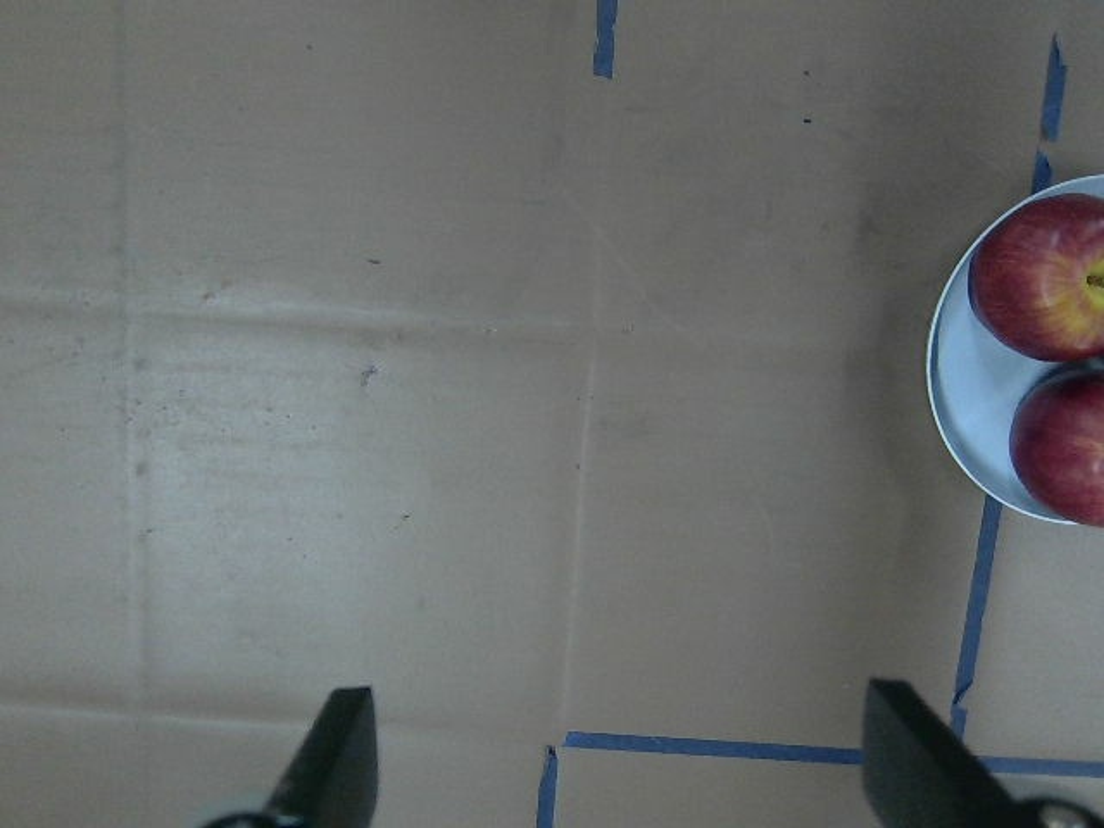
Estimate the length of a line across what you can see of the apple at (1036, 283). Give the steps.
Physical size ~ 7.3 cm
Opposite edges: (1036, 200), (1036, 357)
Apparent size = 357 - 200 = 157 px
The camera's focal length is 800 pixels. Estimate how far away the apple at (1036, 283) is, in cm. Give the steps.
Distance = focal length * physical size / apparent size = 800 * 7.3 / 157 = 37.2 cm
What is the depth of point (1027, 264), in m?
0.360
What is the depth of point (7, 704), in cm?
45.8
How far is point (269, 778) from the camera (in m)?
0.466
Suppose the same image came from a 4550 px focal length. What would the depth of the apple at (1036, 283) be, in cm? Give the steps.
Distance = focal length * physical size / apparent size = 4550 * 7.3 / 157 = 211.6 cm
